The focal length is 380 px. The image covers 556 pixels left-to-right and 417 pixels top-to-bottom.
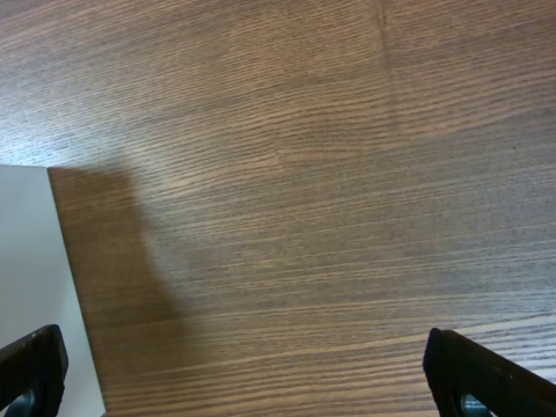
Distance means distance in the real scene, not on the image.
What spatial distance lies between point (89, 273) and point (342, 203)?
185mm

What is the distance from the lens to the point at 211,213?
0.822 feet

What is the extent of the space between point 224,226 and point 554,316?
20.8 cm

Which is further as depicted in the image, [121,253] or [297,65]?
[121,253]

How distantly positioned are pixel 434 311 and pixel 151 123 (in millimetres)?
221

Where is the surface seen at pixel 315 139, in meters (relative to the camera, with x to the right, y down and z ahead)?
(0.023, -0.044, 0.240)

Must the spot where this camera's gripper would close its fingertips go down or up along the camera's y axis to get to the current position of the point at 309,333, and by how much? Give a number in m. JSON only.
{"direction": "down", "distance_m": 0.048}

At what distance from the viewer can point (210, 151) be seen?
0.248 meters

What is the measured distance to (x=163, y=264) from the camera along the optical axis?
25.7cm

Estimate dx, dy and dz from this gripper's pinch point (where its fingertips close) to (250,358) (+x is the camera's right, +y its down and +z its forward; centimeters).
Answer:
(-1.3, 6.8, 16.0)

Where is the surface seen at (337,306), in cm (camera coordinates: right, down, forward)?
(3.8, 6.3, 24.6)

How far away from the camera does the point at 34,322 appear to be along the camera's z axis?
21.7cm

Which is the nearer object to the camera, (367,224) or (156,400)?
(367,224)

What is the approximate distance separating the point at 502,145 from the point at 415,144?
0.161ft

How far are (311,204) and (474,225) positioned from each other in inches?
3.89

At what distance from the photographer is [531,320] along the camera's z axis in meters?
0.234

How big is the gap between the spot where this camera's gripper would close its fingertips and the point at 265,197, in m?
0.157

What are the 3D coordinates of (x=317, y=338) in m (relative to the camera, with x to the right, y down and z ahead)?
(0.026, 0.086, 0.249)

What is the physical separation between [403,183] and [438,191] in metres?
0.021

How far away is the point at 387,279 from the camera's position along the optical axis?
0.242 m

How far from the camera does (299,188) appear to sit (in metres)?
0.243

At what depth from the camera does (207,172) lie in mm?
249

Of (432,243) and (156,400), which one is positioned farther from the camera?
(156,400)

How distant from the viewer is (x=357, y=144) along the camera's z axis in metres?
0.238

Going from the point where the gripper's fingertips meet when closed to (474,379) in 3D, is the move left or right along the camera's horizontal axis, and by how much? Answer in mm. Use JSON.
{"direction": "right", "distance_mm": 46}
